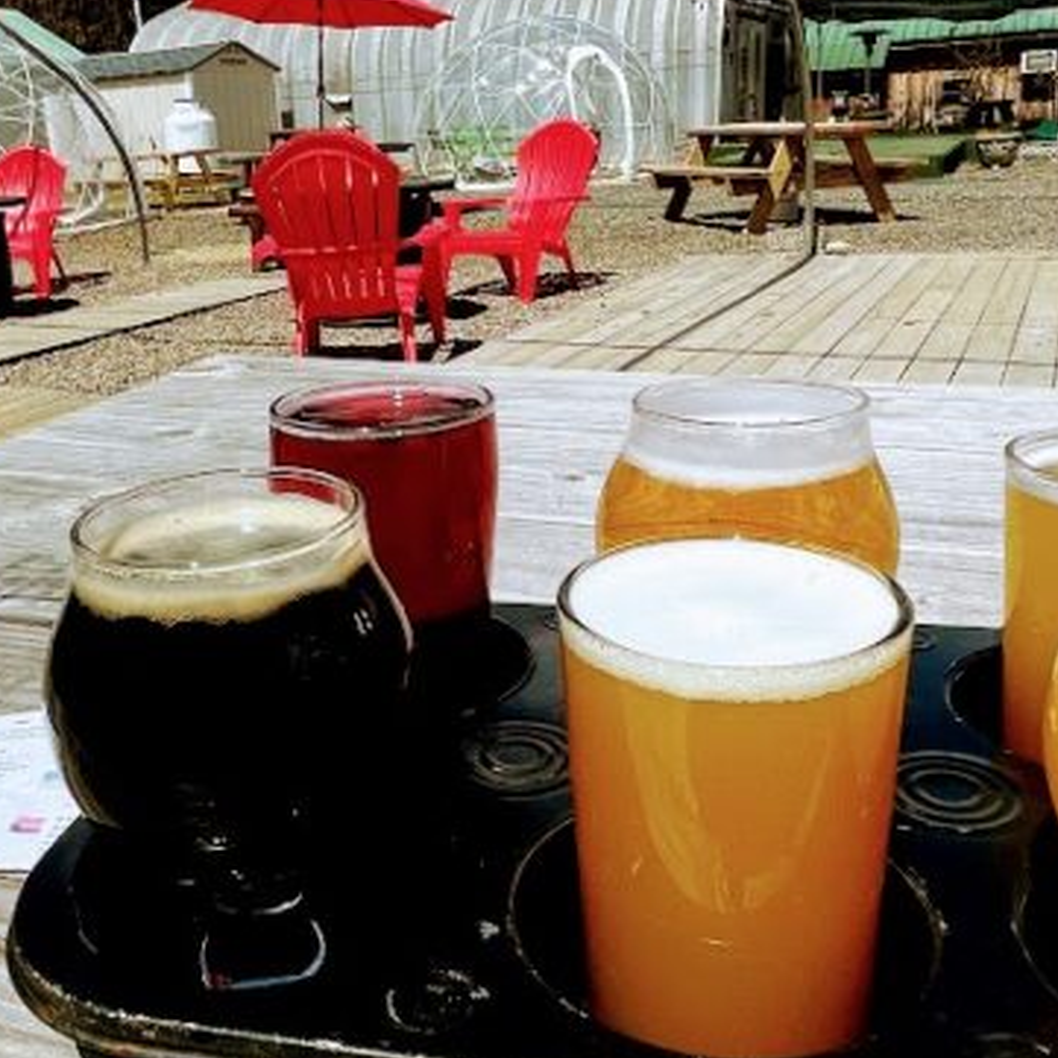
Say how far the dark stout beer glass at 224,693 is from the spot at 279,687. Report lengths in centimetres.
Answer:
1.0 cm
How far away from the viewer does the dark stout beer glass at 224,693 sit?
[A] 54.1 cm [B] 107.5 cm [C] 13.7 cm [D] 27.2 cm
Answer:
D
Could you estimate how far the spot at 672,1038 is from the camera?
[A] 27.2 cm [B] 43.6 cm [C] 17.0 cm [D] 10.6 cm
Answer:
A
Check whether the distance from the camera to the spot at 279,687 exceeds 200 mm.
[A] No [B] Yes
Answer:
B
